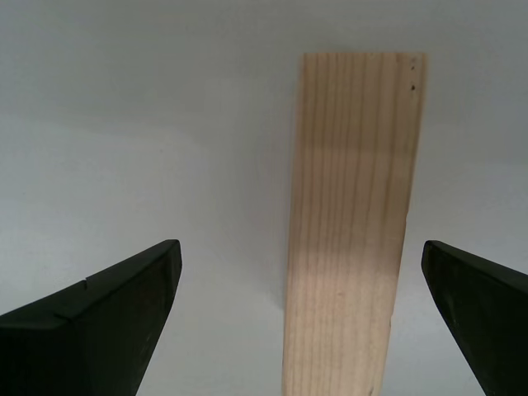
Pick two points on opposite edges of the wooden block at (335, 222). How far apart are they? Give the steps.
Actual span ≈ 3.7 cm
Endpoints: (290, 219), (404, 228)
Apparent span = √((404 - 290)² + (228 - 219)²) = 114 px
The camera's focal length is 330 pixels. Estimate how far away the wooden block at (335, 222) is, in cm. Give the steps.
Distance = focal length × actual span / apparent span = 330 × 3.7 / 114 = 10.7 cm
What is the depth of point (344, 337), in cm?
11.5
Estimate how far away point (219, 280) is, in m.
0.179
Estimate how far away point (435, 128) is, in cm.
15.4
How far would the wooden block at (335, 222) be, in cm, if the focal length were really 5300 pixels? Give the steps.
Distance = focal length × actual span / apparent span = 5300 × 3.7 / 114 = 172.0 cm
